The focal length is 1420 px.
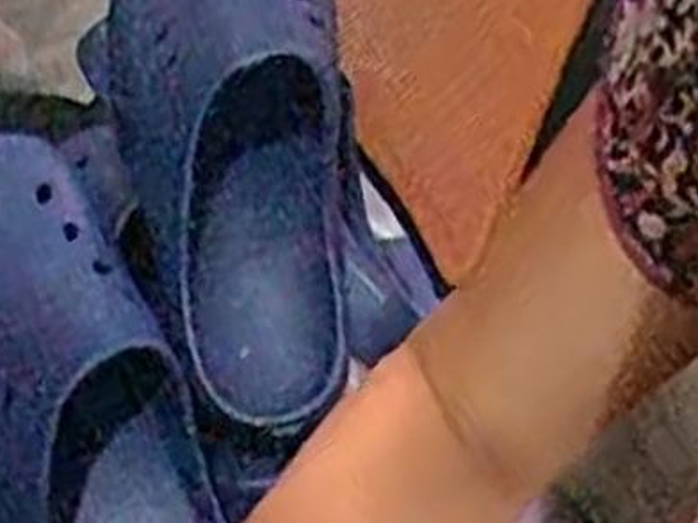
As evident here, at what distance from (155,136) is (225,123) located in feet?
0.136

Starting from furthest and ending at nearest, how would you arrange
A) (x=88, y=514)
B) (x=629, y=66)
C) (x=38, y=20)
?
(x=38, y=20), (x=88, y=514), (x=629, y=66)

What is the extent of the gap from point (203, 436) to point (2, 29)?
1.188 metres

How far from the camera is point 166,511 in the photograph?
2.257 feet

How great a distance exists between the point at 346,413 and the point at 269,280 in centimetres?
30.4

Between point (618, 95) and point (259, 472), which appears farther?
point (259, 472)

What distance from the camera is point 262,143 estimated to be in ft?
2.357

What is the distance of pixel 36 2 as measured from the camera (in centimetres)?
181.7

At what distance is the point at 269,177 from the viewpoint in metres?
0.725

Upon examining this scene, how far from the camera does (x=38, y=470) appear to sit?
675 millimetres

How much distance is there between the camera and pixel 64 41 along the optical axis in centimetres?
181.4

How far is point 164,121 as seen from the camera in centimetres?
71.5

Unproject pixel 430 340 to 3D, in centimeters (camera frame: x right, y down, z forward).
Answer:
(2.5, 2.4, 43.7)

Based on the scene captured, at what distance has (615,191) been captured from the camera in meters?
0.361

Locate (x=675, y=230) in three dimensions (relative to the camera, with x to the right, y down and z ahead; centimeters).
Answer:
(8.0, -0.7, 35.6)

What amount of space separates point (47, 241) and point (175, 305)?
0.072 metres

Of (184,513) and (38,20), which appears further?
(38,20)

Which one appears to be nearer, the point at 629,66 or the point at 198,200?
the point at 629,66

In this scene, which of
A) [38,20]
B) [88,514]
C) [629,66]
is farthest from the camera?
[38,20]

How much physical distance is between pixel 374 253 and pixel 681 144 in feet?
1.417

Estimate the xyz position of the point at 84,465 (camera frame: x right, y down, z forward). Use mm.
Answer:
(-128, 99, 682)

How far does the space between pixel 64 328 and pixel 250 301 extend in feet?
0.332

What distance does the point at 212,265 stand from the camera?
2.355ft
